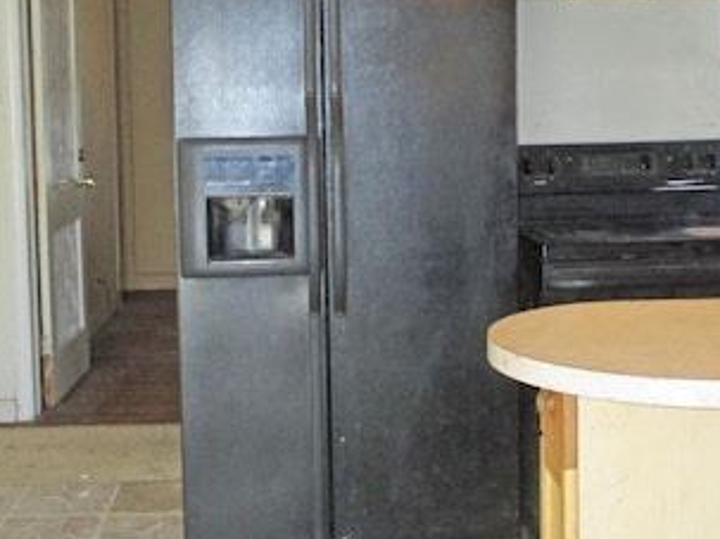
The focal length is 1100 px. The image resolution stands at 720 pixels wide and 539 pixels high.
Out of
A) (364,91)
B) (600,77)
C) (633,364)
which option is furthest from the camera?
(600,77)

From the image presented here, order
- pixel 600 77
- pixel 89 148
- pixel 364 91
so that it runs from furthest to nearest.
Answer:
pixel 89 148 > pixel 600 77 > pixel 364 91

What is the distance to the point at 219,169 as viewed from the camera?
8.92 feet

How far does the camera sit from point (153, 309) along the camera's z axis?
6.61 m

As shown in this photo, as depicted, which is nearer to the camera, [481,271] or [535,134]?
[481,271]

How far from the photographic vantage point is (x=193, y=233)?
2739 millimetres

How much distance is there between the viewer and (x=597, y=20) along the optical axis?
3.48 m

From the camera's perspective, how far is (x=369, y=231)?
2786mm

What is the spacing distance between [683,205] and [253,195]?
1.51 metres

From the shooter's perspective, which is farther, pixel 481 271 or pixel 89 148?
pixel 89 148

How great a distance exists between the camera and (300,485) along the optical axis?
284 centimetres

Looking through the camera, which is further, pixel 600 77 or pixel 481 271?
pixel 600 77

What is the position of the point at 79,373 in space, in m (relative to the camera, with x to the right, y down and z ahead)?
(-1.25, 0.46, 4.96)

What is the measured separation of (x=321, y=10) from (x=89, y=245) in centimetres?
323

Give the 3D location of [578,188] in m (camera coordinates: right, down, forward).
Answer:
(0.69, -0.26, 3.46)

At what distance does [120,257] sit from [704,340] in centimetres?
554

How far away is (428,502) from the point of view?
2.87 metres

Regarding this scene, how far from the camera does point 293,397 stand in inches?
111

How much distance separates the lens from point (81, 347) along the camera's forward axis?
5.00 m

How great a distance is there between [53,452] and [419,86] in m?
2.12

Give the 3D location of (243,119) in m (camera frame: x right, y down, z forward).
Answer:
(-0.29, -0.37, 2.72)

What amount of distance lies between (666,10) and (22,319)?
2.67 metres

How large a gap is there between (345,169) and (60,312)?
2.27m
